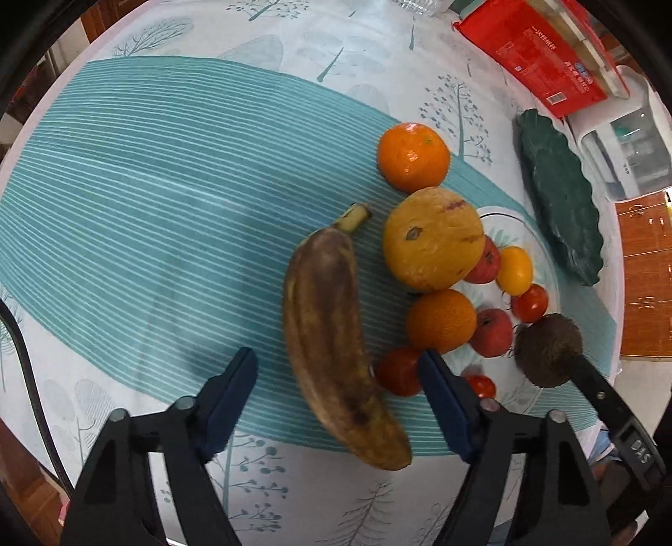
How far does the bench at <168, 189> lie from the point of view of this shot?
Looks like 11.6 cm.
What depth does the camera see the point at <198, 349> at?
The depth is 11.7 cm.
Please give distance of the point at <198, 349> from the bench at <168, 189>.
9.0 cm or so.
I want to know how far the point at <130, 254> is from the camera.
Roughly 10.9 cm from the viewpoint.
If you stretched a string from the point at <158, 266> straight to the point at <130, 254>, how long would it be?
I'd say 2.1 cm.
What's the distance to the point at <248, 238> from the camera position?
12.8 cm from the camera.
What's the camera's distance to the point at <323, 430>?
13.1 cm, roughly.
